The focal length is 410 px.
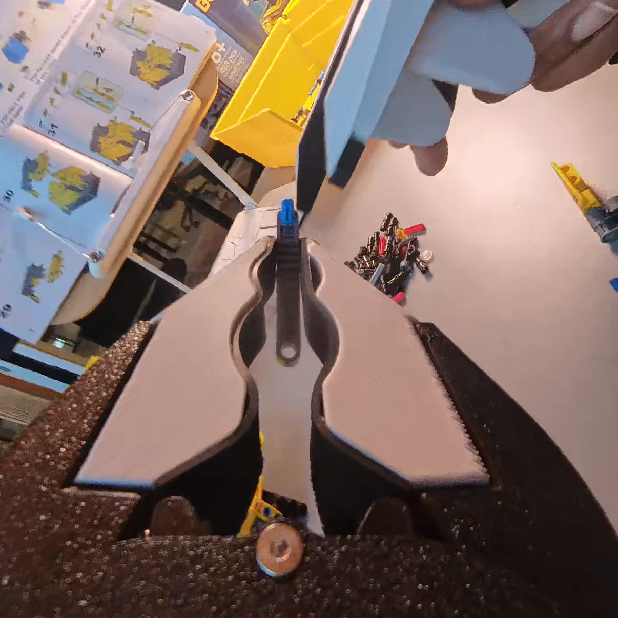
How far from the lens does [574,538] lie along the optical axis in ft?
0.200

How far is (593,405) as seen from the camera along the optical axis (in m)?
0.166

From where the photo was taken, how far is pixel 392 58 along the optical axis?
0.114m

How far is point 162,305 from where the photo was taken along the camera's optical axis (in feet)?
6.764

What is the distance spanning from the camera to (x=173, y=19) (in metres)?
0.415

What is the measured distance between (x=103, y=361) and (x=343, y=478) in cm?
5.3

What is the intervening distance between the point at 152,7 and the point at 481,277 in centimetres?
44.0

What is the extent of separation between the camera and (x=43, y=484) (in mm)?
63

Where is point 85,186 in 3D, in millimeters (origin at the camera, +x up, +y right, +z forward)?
(120, -217, 381)

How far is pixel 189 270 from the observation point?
3.687m

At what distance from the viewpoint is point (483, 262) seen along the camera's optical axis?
0.779 ft

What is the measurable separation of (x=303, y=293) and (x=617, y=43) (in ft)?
0.491

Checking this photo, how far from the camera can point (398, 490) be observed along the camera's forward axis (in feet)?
0.217

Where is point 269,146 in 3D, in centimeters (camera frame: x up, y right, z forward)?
(20.9, -5.2, 50.9)

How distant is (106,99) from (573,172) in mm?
418

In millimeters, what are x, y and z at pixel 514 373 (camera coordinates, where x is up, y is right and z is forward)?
(-28, 93, 196)
